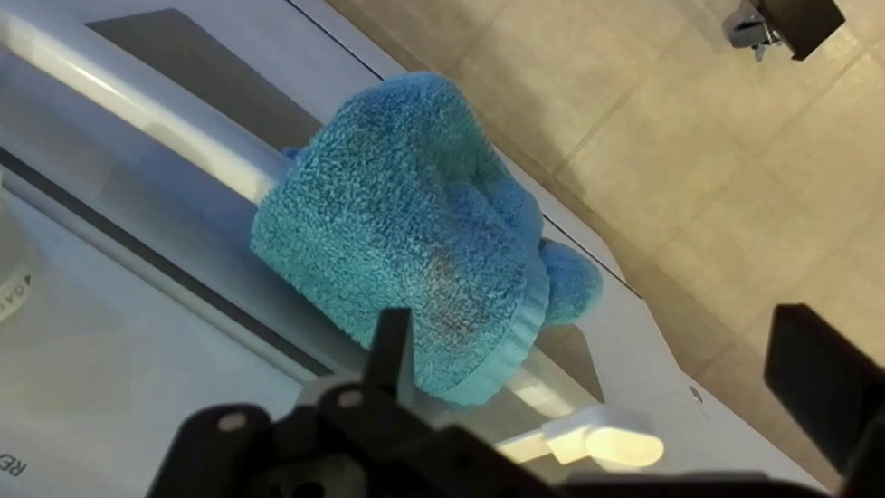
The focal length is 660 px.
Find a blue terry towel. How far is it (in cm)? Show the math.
Position in the image: (410, 234)
Opposite edges: (320, 130), (525, 357)
Size in the image = √((525 - 320)² + (357 - 130)²) = 306 px
Physical size ≈ 11.7 cm
Distance = focal length · physical size / size in the image = 660 · 11.7 / 306 = 25.2 cm
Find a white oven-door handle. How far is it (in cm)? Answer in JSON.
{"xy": [112, 86], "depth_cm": 23.5}
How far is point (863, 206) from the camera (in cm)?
105.2
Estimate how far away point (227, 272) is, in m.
0.272
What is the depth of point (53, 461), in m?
0.167
